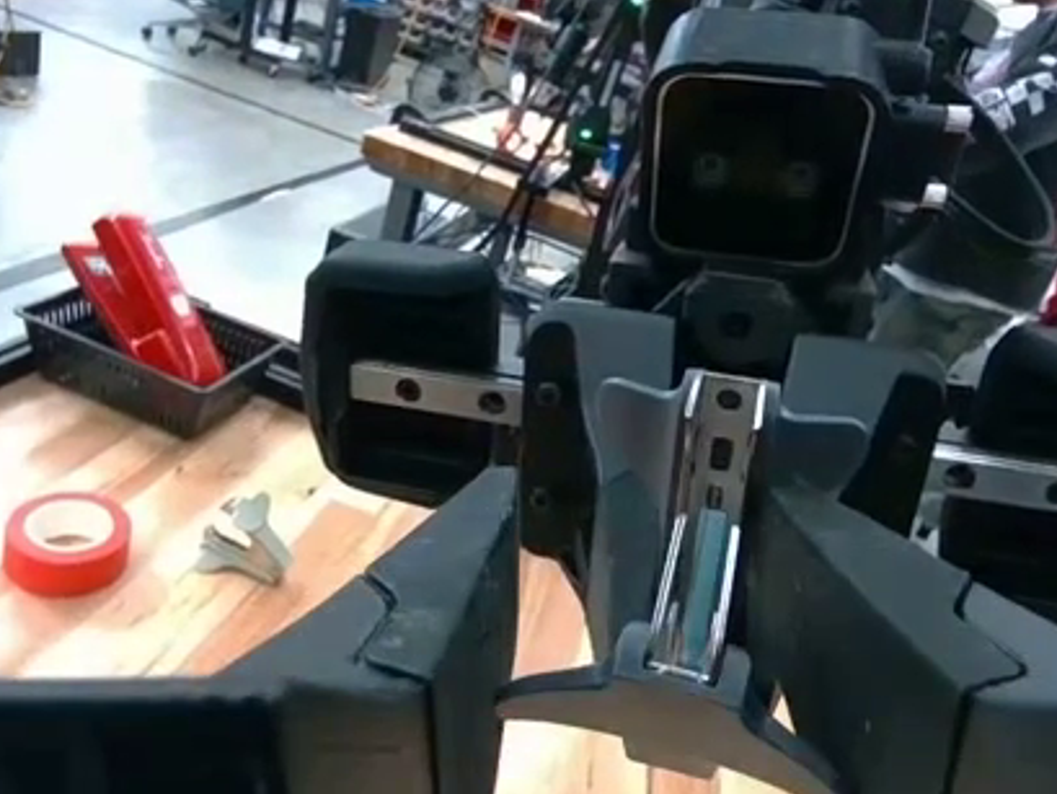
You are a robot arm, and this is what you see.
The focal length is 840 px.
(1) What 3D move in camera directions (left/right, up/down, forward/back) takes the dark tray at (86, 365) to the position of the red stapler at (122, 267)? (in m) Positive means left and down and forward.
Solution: -0.015, -0.074, 0.021
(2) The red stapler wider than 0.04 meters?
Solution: yes
